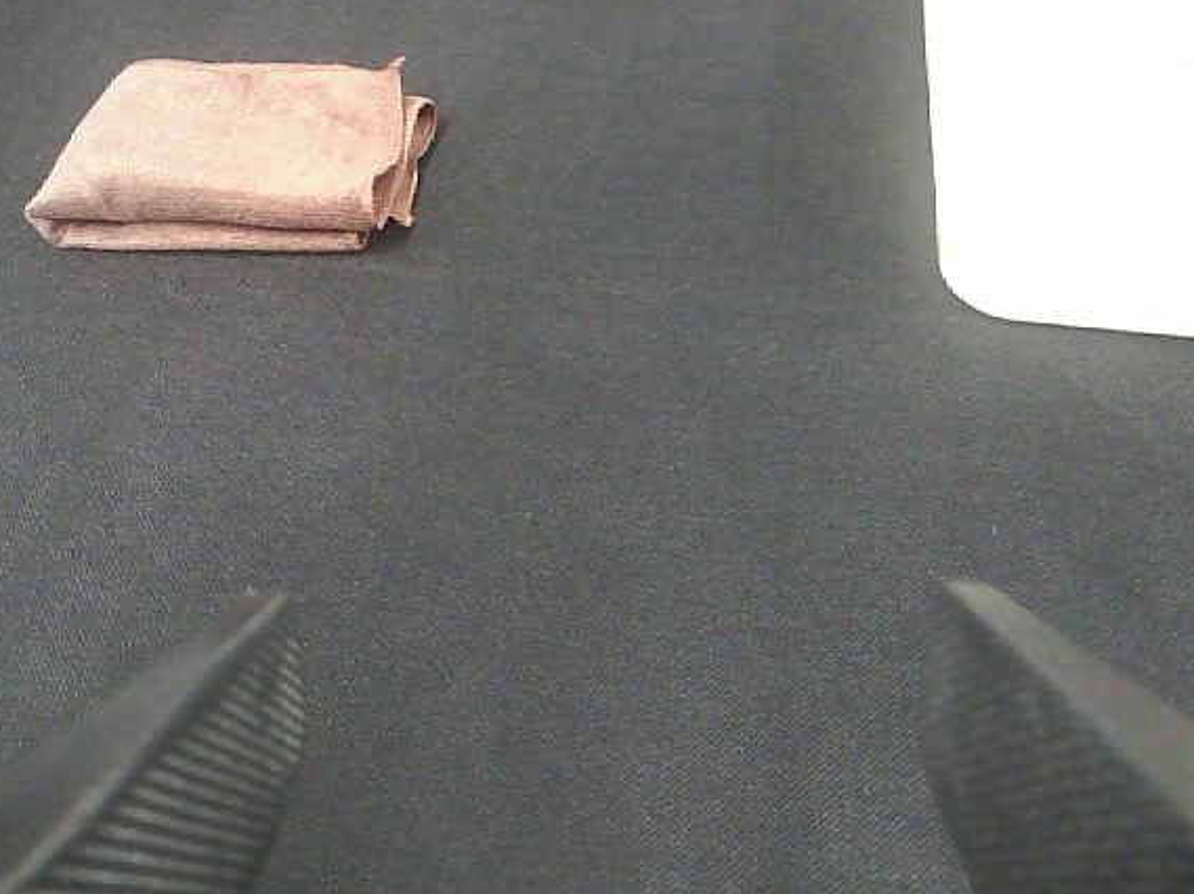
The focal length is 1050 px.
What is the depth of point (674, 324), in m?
0.482
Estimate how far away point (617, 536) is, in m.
0.413
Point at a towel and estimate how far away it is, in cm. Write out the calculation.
Pixel: (238, 154)
Edges: (59, 156), (424, 156)
Size in the image = 424 - 59 = 365 px
Real size: about 17.4 cm
Distance from the camera = focal length * real size / size in the image = 1050 * 17.4 / 365 = 50.1 cm
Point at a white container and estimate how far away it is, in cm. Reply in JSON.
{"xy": [1098, 124], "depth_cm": 55.3}
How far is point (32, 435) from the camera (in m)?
0.445
